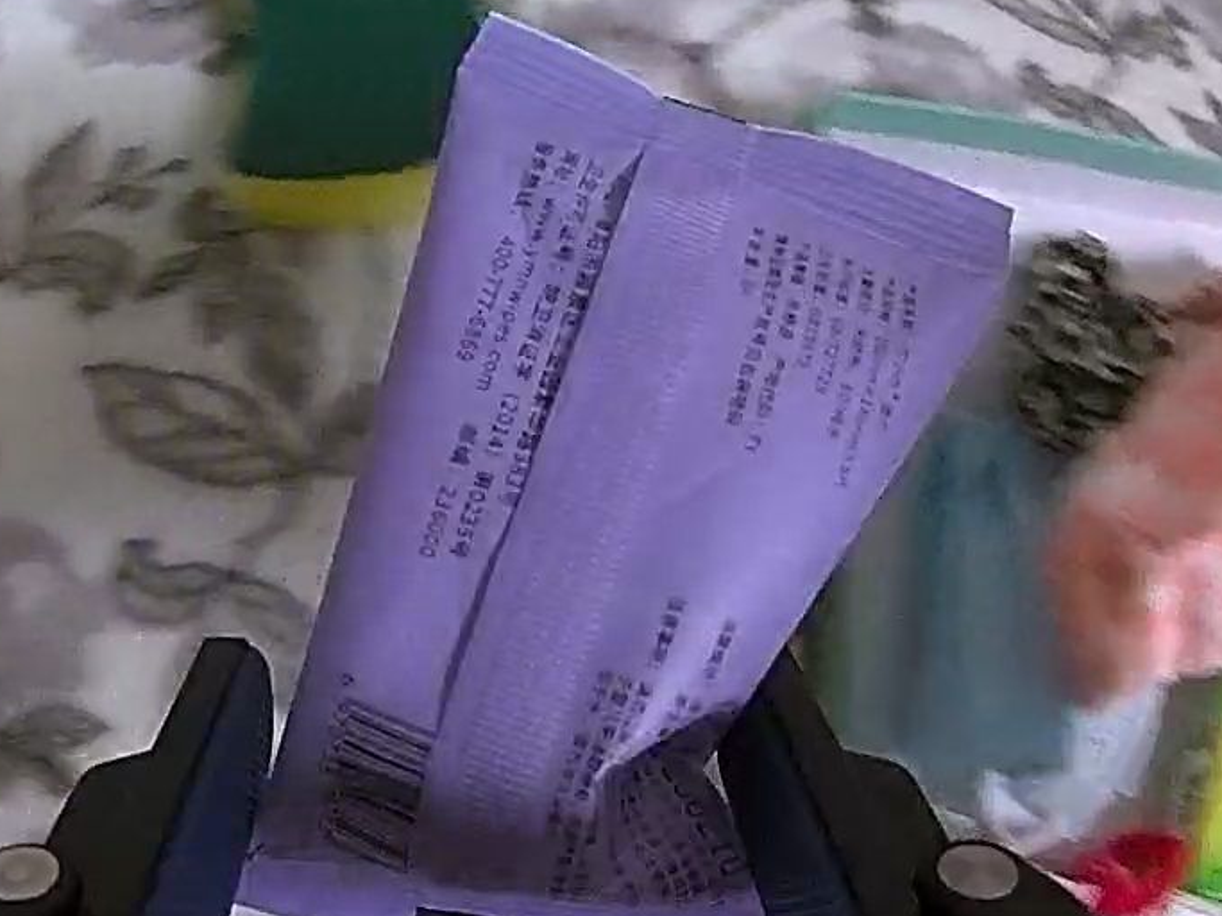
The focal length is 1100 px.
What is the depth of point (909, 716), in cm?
21.0
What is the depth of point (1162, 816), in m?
0.209
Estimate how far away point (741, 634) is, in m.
0.100
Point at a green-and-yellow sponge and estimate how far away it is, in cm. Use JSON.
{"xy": [347, 47], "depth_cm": 26.3}
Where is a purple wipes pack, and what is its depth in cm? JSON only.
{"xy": [634, 444], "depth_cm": 9.9}
